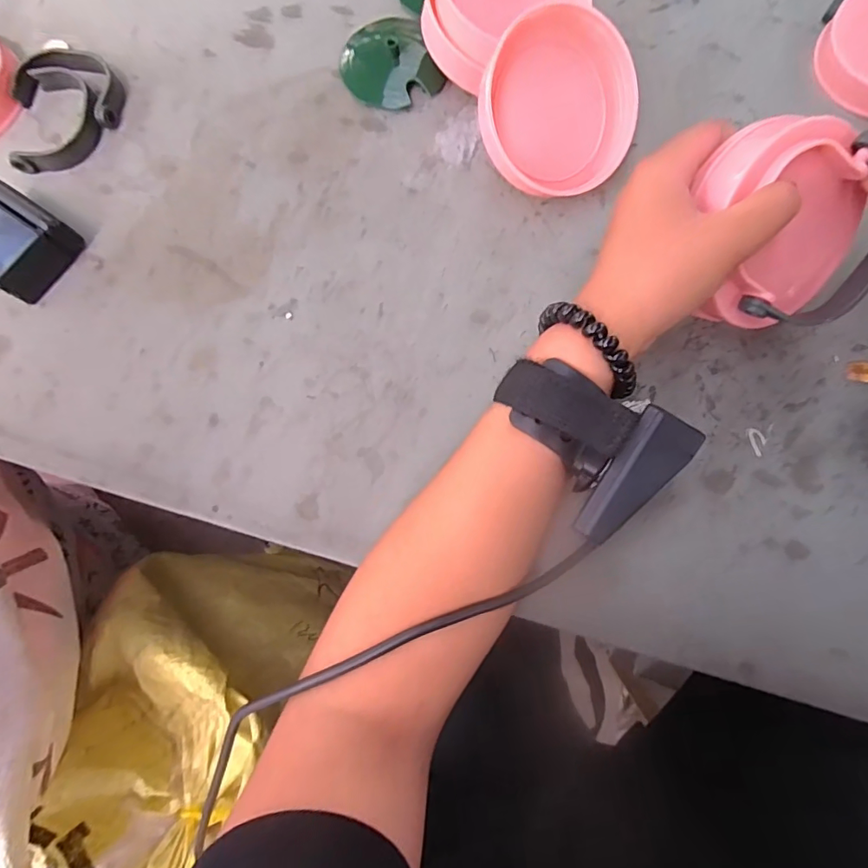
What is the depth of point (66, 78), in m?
0.334
